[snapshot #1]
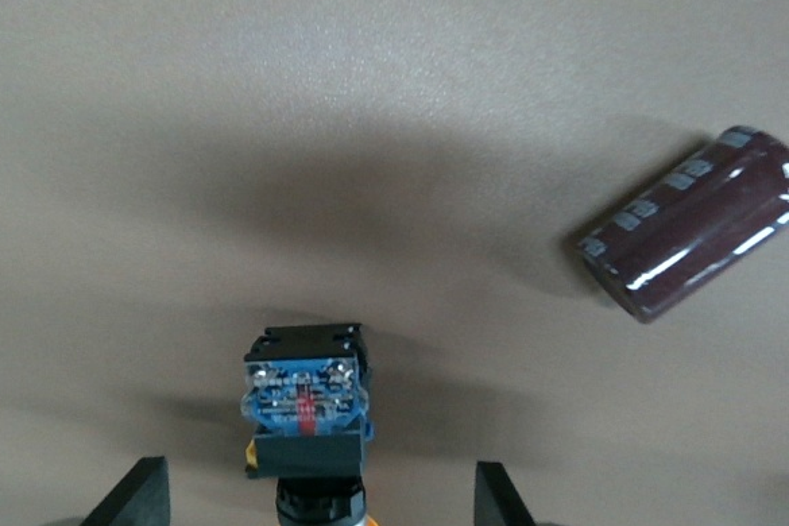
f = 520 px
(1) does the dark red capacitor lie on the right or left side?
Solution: Right
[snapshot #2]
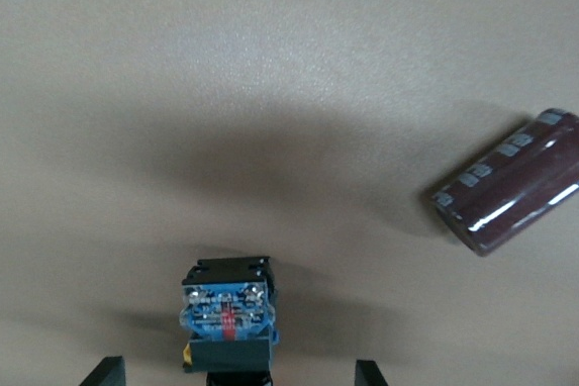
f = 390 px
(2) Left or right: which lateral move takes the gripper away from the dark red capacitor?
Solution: Left
